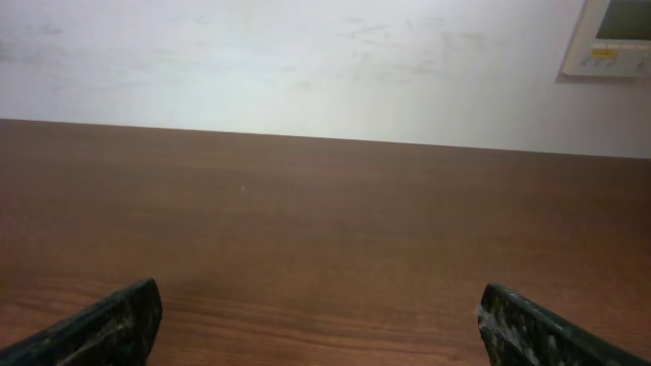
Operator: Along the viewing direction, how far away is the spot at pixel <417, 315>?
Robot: Approximately 290 mm.
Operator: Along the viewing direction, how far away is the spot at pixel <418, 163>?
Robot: Approximately 552 mm.
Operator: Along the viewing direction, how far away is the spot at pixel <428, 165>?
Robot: Approximately 545 mm.
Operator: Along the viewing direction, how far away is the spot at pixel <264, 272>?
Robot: Approximately 329 mm.
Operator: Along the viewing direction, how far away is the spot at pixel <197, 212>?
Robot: Approximately 414 mm.
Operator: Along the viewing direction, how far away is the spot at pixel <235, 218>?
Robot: Approximately 405 mm.
